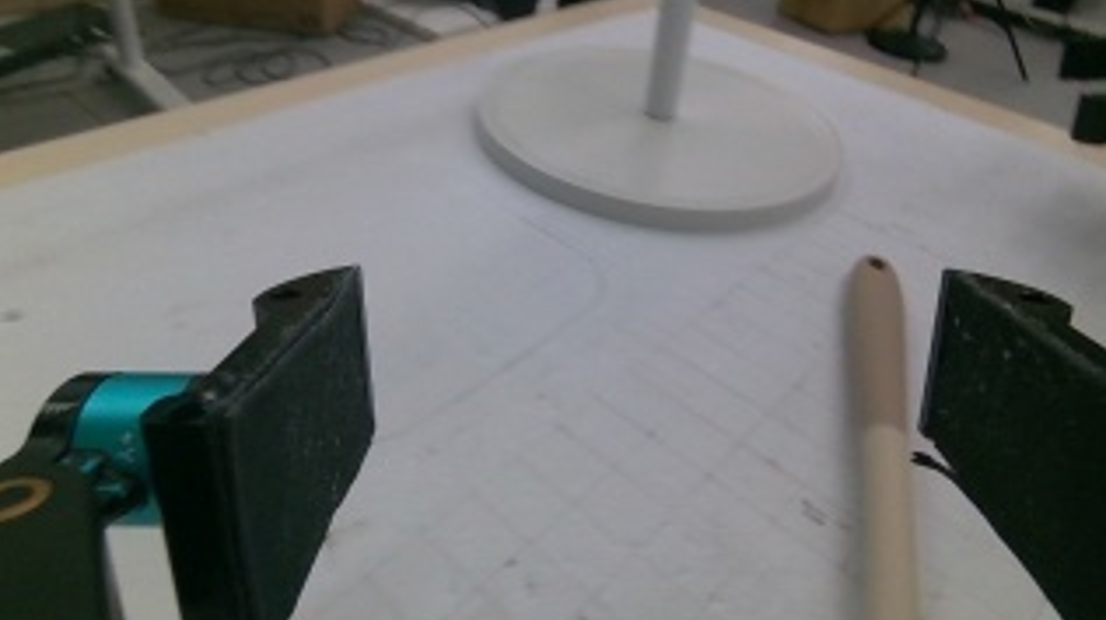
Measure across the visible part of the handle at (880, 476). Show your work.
Actual size ≈ 1.6 cm
Edges: (856, 477), (912, 475)
Size in pixels = sqrt((912 - 856)^2 + (477 - 475)^2) = 56 px
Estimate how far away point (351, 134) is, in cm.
40.1
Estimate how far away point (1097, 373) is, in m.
0.072
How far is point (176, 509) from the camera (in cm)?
6.5
